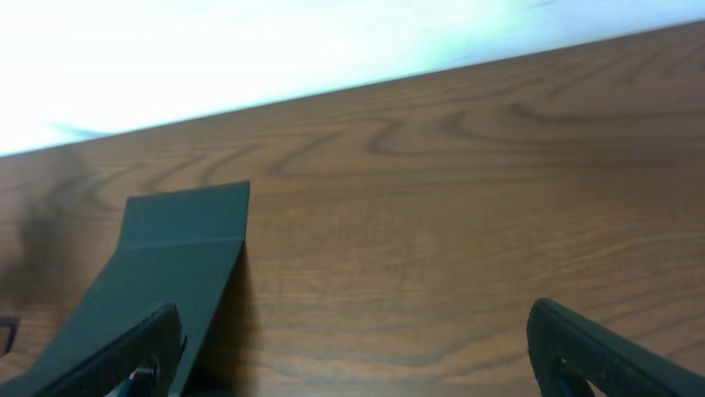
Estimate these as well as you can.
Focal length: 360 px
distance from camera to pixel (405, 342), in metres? About 0.352 metres from the camera.
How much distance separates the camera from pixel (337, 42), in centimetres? 43.7 centimetres or so.
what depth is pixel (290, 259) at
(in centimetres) Around 41.5 centimetres.
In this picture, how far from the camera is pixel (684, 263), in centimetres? It's about 31.2 centimetres away.
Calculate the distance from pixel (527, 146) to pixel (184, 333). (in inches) They're about 16.0 inches apart.
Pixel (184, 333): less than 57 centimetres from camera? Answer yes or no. yes
